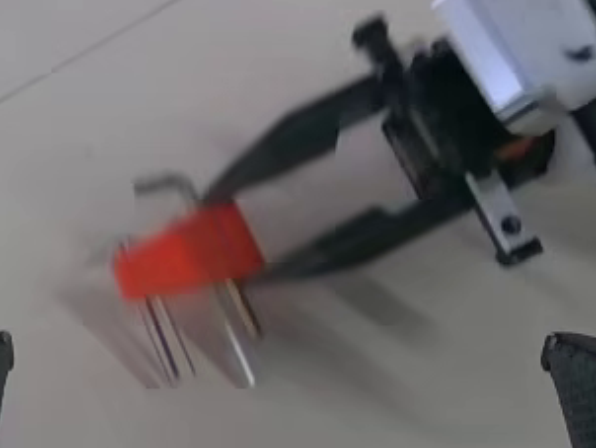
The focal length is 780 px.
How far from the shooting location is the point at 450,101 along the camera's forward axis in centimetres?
23.2

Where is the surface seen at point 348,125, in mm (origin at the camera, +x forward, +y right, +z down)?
(249, 15, -30)

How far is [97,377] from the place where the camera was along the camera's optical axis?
0.761 ft

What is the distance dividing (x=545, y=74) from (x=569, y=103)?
0.035 feet

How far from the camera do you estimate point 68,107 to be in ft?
1.07

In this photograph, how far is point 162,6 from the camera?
1.262 ft

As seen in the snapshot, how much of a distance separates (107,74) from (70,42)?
0.03 m

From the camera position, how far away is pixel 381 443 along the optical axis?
0.23 m

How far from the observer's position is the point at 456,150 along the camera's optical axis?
228 millimetres

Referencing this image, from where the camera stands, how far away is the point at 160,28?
1.217 ft

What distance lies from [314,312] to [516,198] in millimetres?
94

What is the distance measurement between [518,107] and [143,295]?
12.6cm

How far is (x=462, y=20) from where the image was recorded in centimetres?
20.9

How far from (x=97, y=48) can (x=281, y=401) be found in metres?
0.20

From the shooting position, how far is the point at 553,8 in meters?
0.21

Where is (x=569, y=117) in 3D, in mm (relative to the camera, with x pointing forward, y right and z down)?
(218, 71, -28)

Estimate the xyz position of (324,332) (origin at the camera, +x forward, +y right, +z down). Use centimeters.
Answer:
(25.3, 0.8, 3.6)

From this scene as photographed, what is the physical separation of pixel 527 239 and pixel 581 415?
5.28 inches
